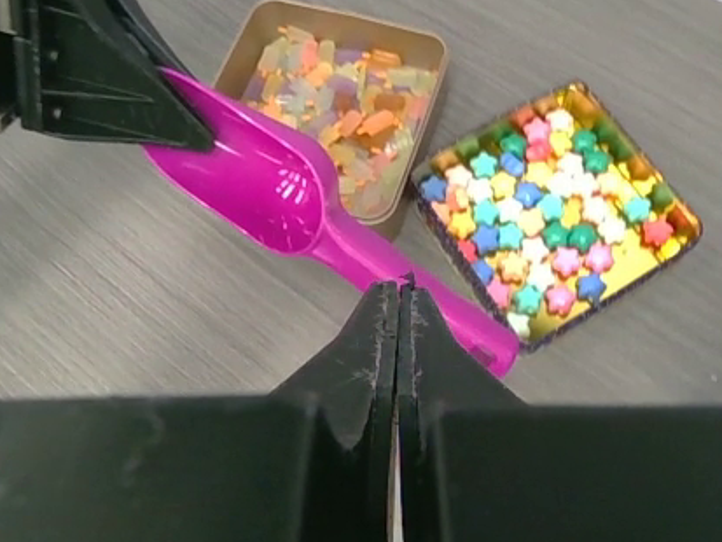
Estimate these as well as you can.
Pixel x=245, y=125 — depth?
33.4 centimetres.

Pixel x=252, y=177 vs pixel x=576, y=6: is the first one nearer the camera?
Yep.

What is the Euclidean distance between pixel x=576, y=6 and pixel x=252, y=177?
44.4 centimetres.

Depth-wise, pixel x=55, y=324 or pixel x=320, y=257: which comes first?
Pixel x=320, y=257.

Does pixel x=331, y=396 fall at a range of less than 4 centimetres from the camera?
Nope.

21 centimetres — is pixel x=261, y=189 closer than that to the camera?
Nope.

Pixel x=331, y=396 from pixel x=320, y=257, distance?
24.5 centimetres.

